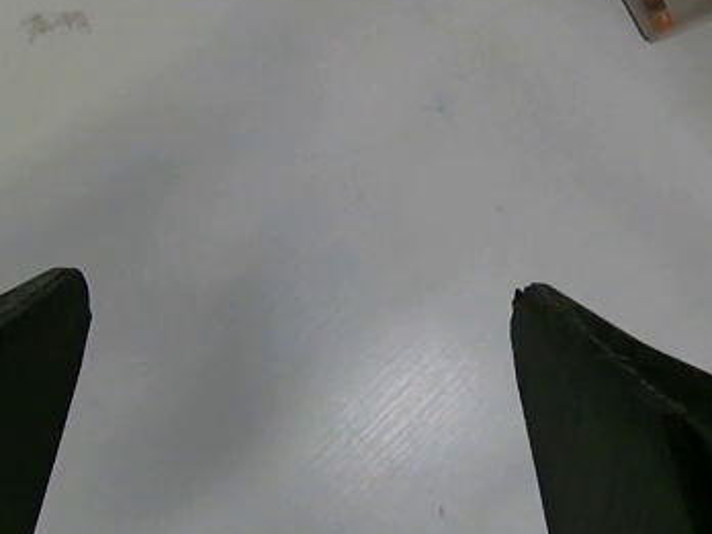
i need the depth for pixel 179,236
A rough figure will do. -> I'd say 33 cm.
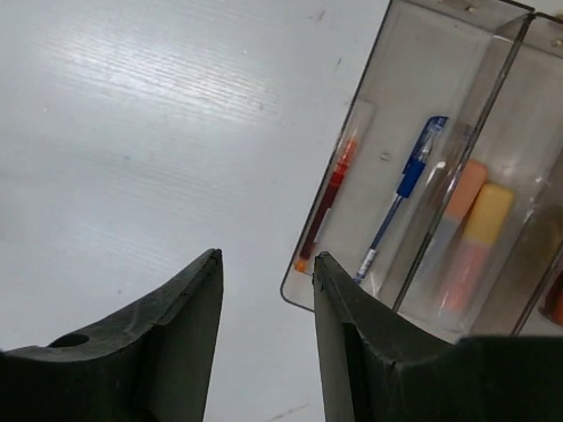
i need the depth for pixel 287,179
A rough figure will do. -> I'd say 35 cm.
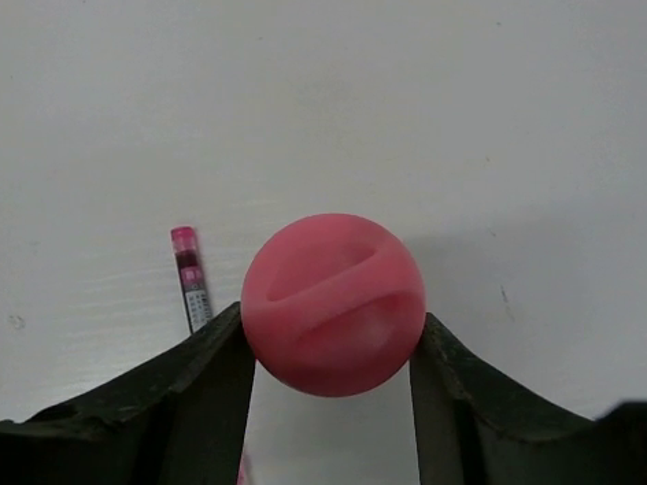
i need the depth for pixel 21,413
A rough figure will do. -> I'd say 23 cm.
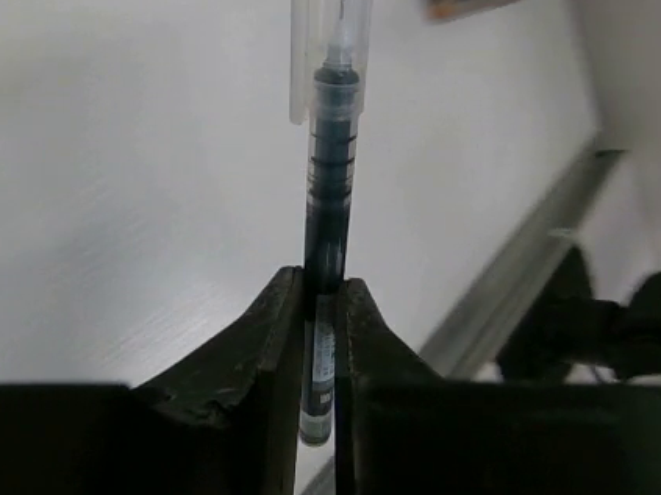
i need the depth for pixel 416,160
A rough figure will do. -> I'd say 46 cm.
